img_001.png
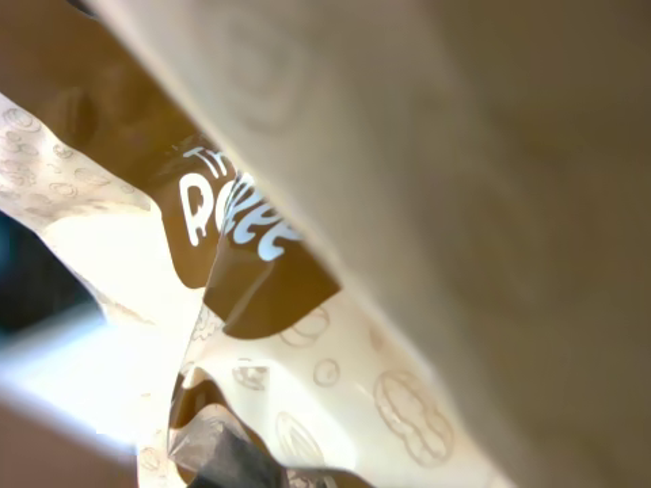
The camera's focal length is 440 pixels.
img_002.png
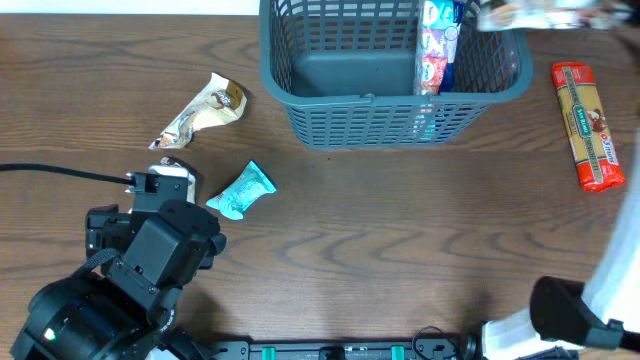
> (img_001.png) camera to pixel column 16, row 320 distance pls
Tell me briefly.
Maybe 885 mm.
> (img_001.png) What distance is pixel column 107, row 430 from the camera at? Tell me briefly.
About 1082 mm from the camera.
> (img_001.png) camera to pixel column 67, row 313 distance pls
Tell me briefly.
About 834 mm.
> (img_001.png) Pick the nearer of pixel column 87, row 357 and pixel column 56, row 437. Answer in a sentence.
Pixel column 87, row 357 is the nearer one.
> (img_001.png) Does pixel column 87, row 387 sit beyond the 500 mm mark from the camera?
yes
